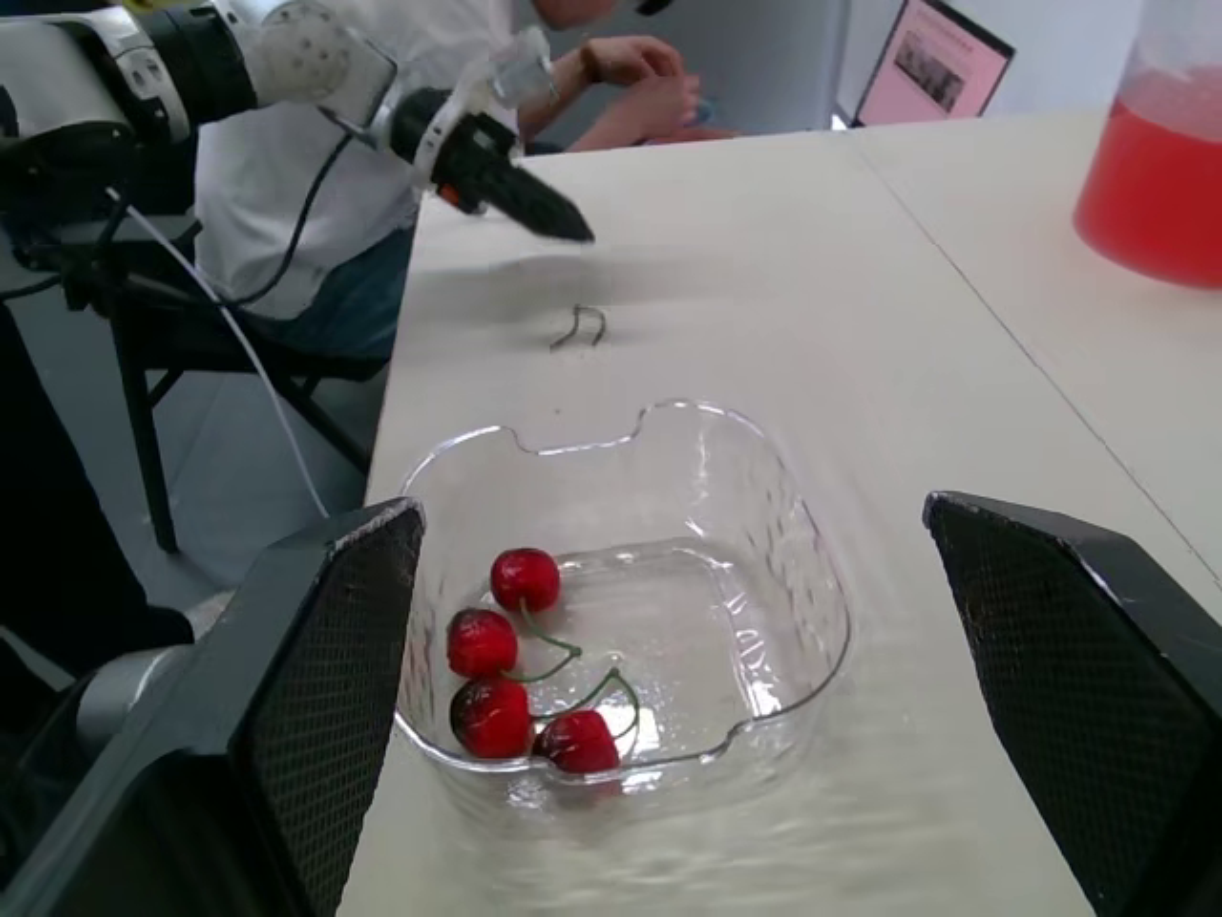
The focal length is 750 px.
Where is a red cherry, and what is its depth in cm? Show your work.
Position in the image: (489, 707)
Endpoints: (451, 717), (529, 717)
Span in pixels = 529 − 451 = 78 px
Actual span ≈ 3.0 cm
Depth = focal length × actual span ÷ span in pixels = 750 × 3.0 ÷ 78 = 28.8 cm
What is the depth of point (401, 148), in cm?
46.3
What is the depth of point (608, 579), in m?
0.347
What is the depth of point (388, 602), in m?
0.084
